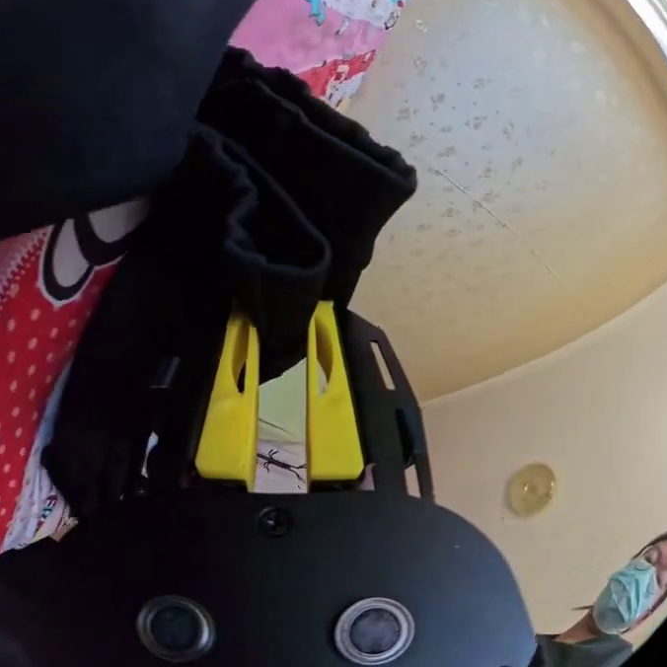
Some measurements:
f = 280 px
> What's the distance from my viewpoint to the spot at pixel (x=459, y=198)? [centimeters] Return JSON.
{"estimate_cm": 108.7}
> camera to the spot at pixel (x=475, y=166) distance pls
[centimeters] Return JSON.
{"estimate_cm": 96.1}
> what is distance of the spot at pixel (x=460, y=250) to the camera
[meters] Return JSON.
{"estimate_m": 1.289}
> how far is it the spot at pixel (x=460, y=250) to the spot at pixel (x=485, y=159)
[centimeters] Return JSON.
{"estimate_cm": 46.2}
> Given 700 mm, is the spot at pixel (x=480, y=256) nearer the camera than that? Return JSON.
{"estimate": false}
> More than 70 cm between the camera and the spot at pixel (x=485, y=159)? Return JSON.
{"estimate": true}
